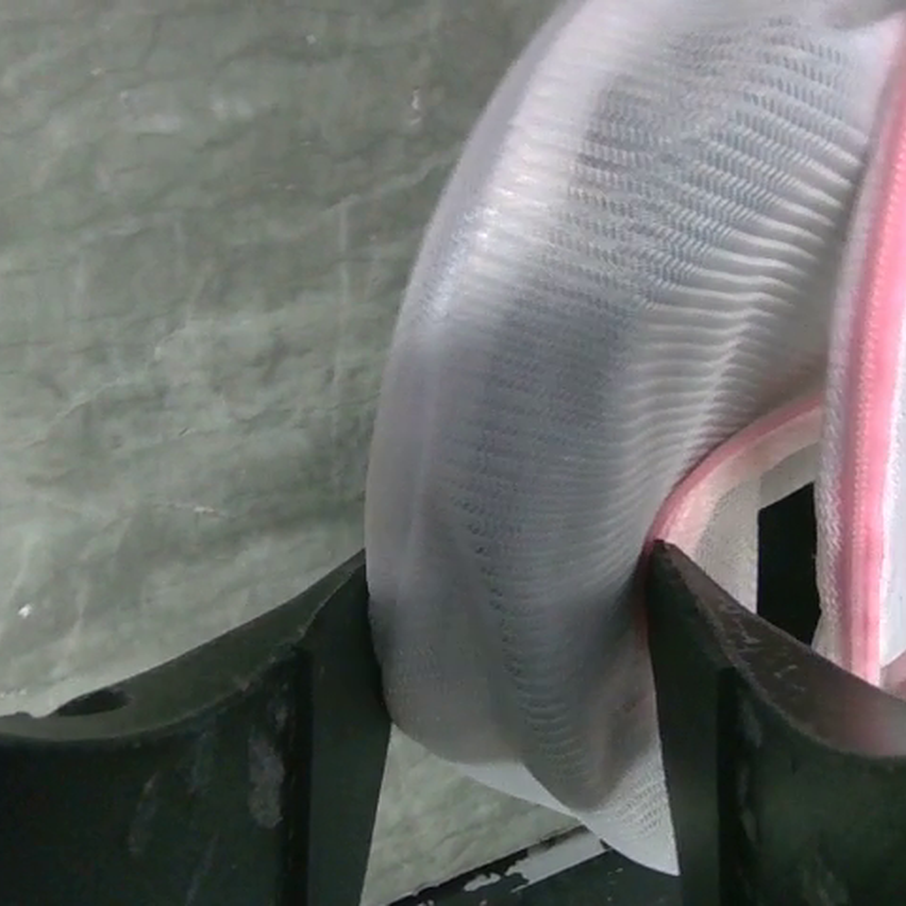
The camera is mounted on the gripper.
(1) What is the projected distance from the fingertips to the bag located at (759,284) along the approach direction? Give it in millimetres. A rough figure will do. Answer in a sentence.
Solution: In the pointing direction, the distance still to close between the jaws and the bag located at (759,284) is 11 mm.
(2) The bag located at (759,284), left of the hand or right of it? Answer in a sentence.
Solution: To line up with the bag located at (759,284), the gripper must shift right.
